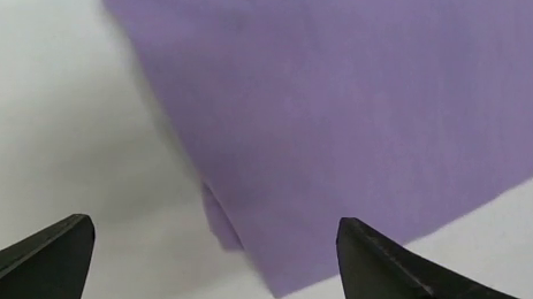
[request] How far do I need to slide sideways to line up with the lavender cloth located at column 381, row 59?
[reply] right 94 millimetres
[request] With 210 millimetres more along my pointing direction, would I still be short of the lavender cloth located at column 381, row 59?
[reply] no
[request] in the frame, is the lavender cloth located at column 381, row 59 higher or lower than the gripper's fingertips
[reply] higher
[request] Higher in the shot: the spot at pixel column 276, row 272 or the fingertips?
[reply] the fingertips
